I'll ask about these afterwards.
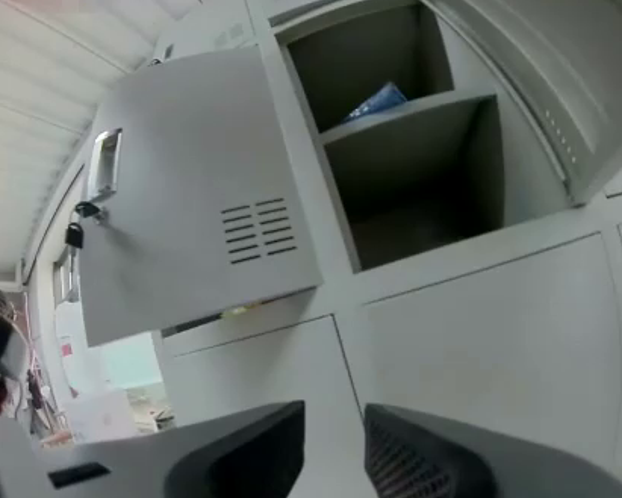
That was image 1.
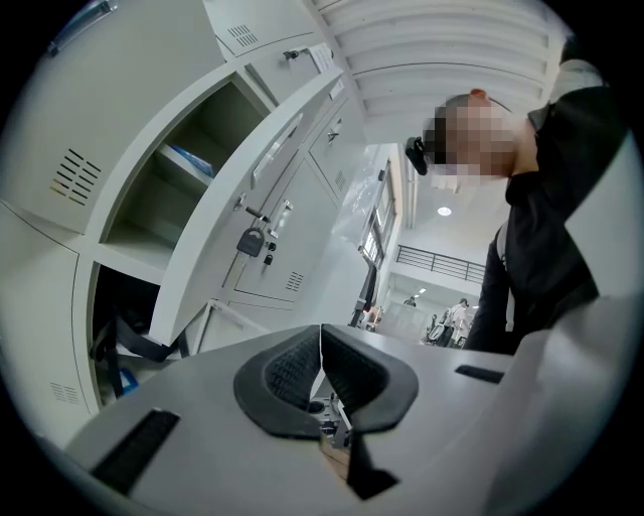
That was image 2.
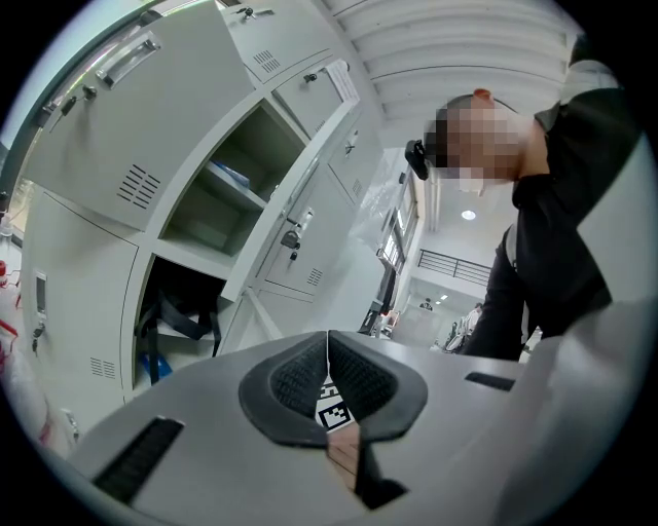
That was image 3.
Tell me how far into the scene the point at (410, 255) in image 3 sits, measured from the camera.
around 5.132 m
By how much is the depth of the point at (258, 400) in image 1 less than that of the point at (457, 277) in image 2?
4.271 m
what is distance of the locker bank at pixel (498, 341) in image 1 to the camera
around 0.150 m
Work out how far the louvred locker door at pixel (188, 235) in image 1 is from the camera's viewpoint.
around 0.228 m
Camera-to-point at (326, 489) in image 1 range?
around 0.178 m
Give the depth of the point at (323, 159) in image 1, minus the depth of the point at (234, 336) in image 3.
-0.143 m
